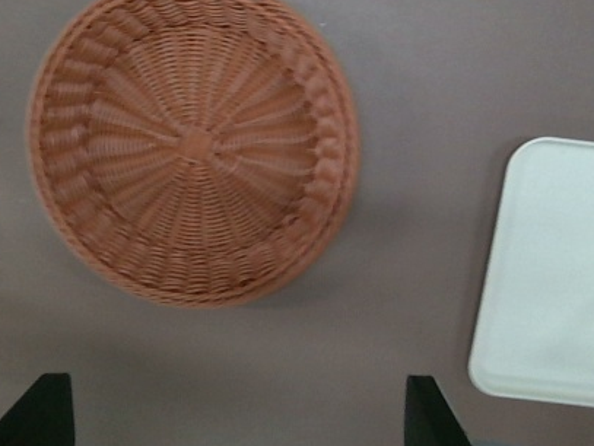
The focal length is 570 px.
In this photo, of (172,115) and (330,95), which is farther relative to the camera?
(172,115)

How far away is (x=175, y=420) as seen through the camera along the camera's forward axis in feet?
2.029

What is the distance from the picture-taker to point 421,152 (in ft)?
1.766

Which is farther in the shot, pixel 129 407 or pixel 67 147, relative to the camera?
pixel 129 407

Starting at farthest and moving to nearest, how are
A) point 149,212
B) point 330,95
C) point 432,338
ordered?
point 432,338, point 149,212, point 330,95

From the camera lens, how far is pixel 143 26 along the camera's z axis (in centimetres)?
49.4

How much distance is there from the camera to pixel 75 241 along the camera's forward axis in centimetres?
51.6

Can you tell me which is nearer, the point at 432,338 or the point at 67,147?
the point at 67,147

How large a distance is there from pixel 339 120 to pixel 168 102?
6.45 inches

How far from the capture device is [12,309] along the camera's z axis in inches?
23.35

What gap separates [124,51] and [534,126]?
0.386 m

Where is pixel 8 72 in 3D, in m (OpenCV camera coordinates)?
(-0.278, -0.146, 0.532)

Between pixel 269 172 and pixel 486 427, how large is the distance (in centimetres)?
35.5

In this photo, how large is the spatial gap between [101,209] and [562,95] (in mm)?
447

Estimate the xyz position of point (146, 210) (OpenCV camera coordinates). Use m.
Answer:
(-0.146, -0.012, 0.548)

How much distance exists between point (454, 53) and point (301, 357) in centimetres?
33.7

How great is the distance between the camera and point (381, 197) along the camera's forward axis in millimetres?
550

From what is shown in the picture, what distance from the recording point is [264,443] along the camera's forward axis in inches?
24.47

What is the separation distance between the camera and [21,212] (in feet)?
1.859

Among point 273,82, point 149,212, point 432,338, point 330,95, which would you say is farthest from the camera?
point 432,338

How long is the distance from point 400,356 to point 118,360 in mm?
296

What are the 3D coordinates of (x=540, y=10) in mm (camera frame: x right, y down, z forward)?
(219, -191, 504)

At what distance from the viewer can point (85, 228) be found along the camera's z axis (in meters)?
0.527
